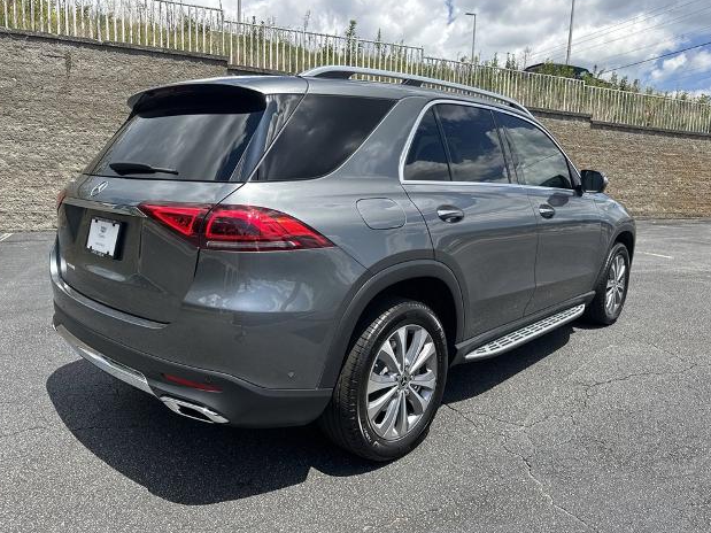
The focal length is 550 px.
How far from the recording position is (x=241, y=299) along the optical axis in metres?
2.09

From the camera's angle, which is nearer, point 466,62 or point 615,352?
point 615,352

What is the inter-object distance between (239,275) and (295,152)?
0.60 meters

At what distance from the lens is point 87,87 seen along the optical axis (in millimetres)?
10387

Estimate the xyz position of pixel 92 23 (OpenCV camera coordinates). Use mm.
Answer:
(-4932, -4555, 10334)

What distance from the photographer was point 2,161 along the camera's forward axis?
10042mm

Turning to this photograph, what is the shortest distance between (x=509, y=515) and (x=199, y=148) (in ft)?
6.62

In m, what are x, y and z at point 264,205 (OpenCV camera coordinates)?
(-0.35, -0.24, 2.13)

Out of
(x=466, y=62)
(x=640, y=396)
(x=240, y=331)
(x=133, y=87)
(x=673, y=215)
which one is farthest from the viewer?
(x=673, y=215)

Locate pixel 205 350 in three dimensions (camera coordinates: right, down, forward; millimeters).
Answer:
(-577, 323, 2123)

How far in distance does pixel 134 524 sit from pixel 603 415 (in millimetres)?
2571

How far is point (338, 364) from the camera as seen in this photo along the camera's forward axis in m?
2.36

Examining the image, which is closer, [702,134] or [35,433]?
[35,433]

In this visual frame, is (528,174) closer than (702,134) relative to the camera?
Yes

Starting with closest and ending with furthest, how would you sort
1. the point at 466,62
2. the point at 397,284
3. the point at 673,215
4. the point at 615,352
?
the point at 397,284 < the point at 615,352 < the point at 466,62 < the point at 673,215

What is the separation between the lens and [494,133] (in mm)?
3529

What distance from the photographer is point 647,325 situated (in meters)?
5.18

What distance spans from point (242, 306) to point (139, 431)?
1283 mm

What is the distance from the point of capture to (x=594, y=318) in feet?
16.4

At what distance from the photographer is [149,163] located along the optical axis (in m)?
2.49

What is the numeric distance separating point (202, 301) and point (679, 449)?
8.29ft

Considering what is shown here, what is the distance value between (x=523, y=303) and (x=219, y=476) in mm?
2111

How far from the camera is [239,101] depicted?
2423mm
